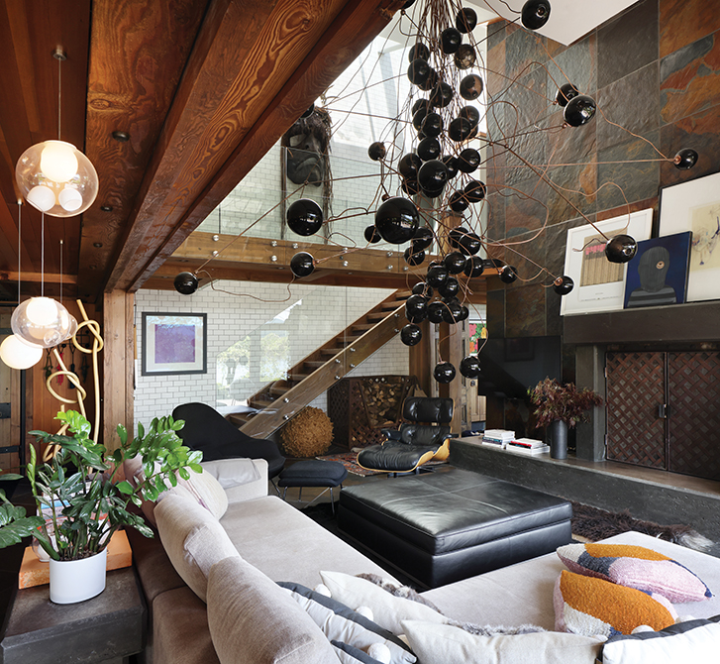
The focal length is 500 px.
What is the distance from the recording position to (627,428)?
457 centimetres

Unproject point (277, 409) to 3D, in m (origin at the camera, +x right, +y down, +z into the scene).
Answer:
(-1.04, 0.99, 6.28)

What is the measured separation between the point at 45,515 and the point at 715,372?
4.48 metres

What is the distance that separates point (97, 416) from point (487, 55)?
5939mm

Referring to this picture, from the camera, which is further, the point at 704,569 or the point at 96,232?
the point at 96,232

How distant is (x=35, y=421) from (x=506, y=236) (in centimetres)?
629

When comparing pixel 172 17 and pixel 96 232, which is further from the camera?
pixel 96 232

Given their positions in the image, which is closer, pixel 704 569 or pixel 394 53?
pixel 704 569

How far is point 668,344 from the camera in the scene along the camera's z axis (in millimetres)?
4230

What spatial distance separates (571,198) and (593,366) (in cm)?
181

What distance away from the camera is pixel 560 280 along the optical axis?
332cm

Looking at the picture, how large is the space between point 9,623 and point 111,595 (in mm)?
284

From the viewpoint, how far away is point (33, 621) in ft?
4.97

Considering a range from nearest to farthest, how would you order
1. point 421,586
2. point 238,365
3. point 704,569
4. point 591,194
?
point 704,569 → point 421,586 → point 591,194 → point 238,365

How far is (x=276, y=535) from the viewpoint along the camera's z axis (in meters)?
2.66

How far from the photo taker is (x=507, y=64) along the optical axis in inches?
241

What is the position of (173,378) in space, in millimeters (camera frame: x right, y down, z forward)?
(-2228, 551, 5926)

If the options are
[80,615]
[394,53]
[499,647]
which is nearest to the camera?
[499,647]

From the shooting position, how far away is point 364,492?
347 cm

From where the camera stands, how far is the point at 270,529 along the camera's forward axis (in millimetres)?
2756

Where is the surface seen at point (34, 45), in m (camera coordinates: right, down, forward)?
(-0.95, -0.83, 1.44)

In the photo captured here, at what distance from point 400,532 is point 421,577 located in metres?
0.28

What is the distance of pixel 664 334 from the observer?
13.1 feet
